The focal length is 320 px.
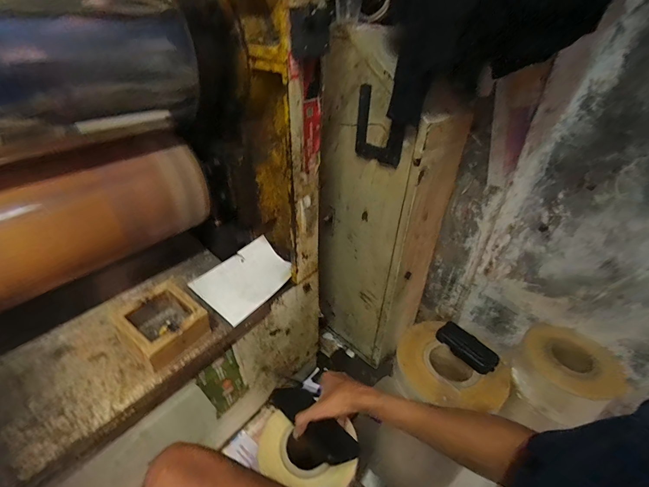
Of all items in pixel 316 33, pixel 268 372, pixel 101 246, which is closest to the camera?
pixel 316 33

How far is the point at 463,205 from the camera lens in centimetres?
90.9

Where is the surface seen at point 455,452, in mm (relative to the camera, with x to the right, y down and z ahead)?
(165, 265, 403)

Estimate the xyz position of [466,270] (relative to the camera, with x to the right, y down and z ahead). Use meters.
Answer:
(0.441, 0.083, 0.989)

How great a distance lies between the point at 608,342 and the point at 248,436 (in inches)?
38.22

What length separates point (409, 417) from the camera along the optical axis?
43.0 centimetres

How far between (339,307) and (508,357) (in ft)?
1.785

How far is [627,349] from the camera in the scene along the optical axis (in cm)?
81.6

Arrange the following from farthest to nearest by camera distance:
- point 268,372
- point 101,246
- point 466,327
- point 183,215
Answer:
point 466,327 > point 268,372 > point 183,215 > point 101,246

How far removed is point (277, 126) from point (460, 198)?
0.553 meters

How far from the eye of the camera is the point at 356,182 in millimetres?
838

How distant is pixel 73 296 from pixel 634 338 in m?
1.300

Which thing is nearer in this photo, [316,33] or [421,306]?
[316,33]

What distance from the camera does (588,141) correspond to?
0.737 m

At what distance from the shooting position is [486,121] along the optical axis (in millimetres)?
765

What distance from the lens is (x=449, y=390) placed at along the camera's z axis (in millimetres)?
527

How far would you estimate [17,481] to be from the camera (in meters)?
0.446

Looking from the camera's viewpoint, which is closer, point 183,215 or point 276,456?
point 276,456

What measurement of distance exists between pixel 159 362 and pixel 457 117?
845 mm

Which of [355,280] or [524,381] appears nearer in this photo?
[524,381]

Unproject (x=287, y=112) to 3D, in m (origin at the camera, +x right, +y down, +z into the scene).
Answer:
(-0.065, -0.229, 0.558)

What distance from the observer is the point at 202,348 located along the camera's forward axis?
624 mm

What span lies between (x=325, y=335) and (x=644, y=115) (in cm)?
104.8
